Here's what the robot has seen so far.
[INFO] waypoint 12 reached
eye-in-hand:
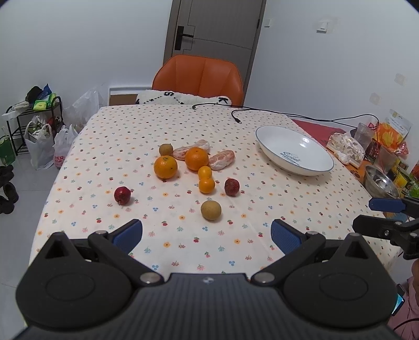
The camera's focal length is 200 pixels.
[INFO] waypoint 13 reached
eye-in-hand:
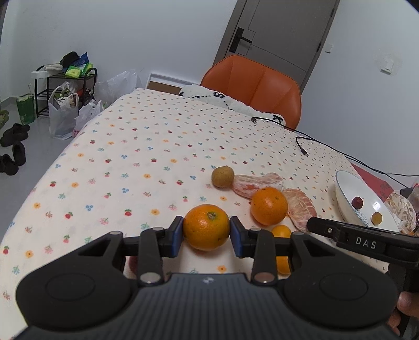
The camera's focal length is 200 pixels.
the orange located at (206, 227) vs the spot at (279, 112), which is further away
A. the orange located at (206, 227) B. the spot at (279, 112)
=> B. the spot at (279, 112)
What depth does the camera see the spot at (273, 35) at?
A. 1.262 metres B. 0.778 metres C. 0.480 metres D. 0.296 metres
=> A. 1.262 metres
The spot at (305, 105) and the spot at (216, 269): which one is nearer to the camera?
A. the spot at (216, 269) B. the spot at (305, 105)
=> A. the spot at (216, 269)
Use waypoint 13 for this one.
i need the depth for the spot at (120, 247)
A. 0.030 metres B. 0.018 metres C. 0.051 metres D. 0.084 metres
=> D. 0.084 metres
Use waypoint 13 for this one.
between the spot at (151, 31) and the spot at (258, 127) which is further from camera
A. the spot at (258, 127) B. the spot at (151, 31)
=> B. the spot at (151, 31)
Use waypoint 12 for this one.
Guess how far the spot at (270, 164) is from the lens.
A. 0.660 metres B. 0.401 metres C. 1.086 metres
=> B. 0.401 metres
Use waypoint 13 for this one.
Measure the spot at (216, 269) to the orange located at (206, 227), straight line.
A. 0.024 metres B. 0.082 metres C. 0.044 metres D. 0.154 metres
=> C. 0.044 metres
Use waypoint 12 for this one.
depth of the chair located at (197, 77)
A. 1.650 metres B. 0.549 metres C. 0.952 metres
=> C. 0.952 metres
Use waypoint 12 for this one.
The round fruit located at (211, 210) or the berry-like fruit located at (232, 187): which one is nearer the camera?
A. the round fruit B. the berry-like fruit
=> A. the round fruit
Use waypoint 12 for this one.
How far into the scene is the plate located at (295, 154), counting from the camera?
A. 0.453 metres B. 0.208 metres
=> A. 0.453 metres
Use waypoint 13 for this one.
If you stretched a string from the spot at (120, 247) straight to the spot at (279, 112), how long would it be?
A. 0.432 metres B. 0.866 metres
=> B. 0.866 metres
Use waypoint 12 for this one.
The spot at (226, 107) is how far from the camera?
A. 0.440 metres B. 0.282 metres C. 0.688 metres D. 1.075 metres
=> C. 0.688 metres
